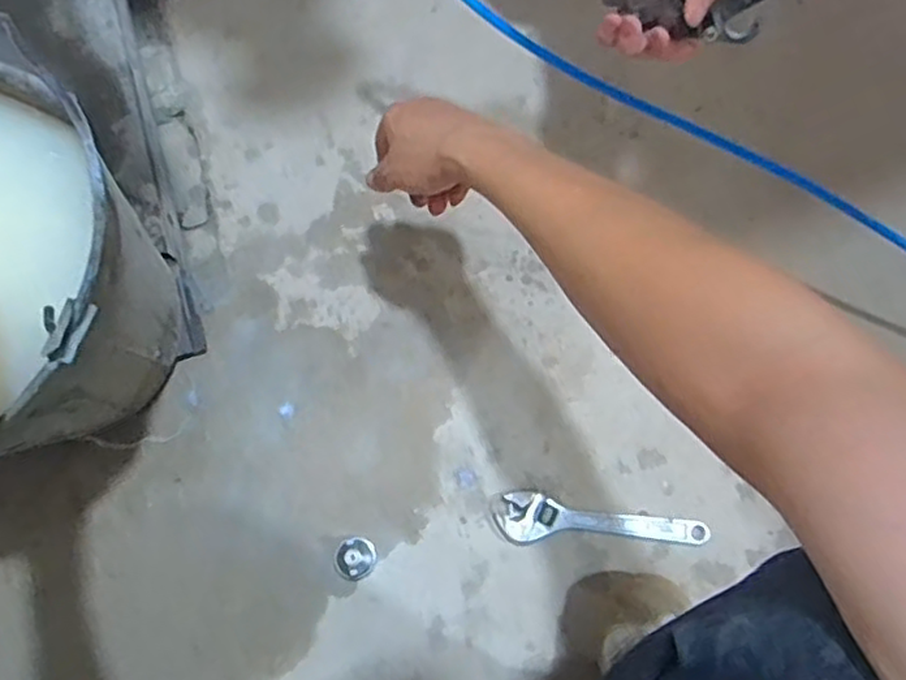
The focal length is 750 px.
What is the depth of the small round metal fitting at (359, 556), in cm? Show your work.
Opposite edges: (355, 536), (355, 582)
True size ~ 4.2 cm
Apparent size = 582 - 536 = 46 px
Depth = focal length * true size / apparent size = 750 * 4.2 / 46 = 68.5 cm
